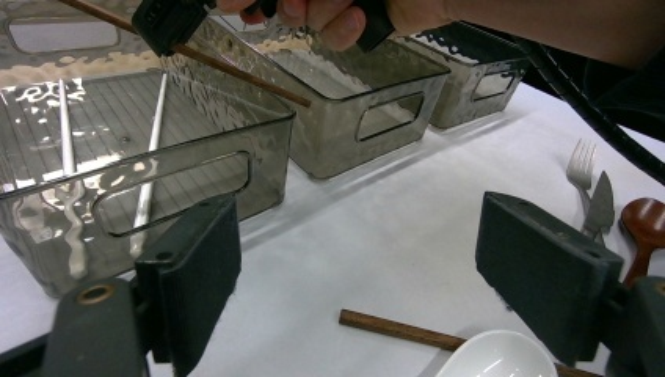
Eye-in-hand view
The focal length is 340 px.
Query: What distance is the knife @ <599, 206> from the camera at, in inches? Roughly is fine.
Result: Around 12 inches.
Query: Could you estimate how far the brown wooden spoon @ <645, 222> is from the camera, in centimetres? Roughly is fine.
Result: Estimated at 29 centimetres.
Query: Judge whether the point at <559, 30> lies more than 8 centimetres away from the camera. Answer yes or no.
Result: yes
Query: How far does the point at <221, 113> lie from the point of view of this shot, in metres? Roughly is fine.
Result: 0.30 metres or so.
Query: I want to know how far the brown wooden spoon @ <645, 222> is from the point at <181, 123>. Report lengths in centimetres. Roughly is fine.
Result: It comes to 42 centimetres.
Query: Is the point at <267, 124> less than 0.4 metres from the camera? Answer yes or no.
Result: yes
